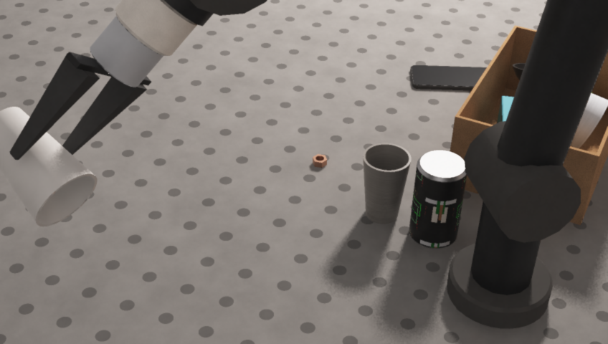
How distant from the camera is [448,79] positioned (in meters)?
1.56

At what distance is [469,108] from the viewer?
1330 millimetres

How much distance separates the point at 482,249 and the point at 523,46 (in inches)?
20.37

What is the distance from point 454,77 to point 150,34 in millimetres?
851

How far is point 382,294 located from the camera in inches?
45.81

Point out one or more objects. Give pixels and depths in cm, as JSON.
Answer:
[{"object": "phone", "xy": [445, 77], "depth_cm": 156.8}, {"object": "cup", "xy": [384, 182], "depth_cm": 121.8}]

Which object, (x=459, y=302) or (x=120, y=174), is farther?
(x=120, y=174)

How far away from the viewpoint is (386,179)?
3.982ft

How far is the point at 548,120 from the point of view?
96.7cm

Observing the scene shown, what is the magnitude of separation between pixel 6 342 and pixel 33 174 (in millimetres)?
329

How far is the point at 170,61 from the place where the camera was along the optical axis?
160.9 centimetres

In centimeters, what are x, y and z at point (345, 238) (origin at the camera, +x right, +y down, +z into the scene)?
(5.7, 9.0, 124.7)

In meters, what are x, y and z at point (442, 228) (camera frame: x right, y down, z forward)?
(0.182, 0.075, 1.207)

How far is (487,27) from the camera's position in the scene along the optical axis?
1731 mm

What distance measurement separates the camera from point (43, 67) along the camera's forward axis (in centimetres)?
158.3

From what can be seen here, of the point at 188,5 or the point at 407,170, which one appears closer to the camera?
the point at 188,5

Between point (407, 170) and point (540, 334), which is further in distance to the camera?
point (407, 170)

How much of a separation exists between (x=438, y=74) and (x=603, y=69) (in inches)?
10.73
